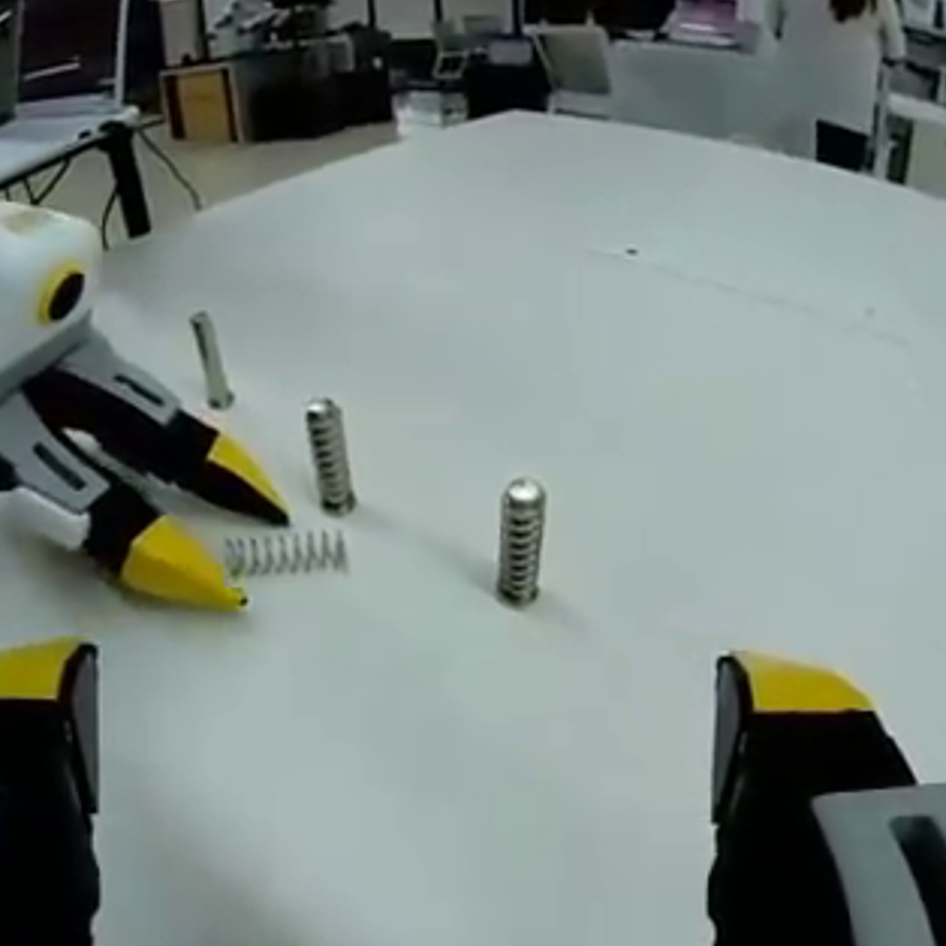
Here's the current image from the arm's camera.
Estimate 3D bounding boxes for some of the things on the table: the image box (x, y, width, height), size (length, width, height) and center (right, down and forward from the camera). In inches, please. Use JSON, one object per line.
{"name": "metal spring", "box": [497, 479, 48, 127], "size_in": [0.6, 0.3, 2.2], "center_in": [0.7, 1.2, 9.4]}

